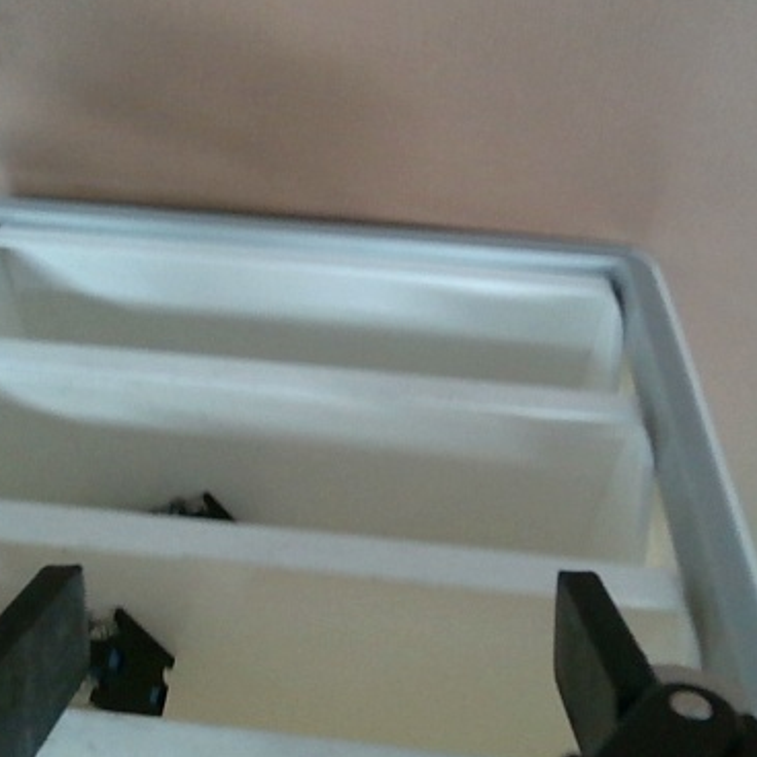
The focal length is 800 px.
Query: What's the lateral misalignment of the white bar at (184, 295) relative to the jaws?
Result: 2.6 in left
Query: How far to go forward till I'm level with the white bar at (184, 295)?
Result: 6.7 in
